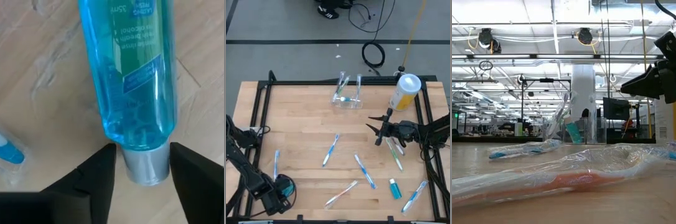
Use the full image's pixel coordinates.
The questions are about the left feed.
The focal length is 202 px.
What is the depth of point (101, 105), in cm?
8.0
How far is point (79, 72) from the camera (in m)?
0.083
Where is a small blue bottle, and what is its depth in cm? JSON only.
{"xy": [129, 68], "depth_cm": 7.1}
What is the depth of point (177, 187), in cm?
9.3
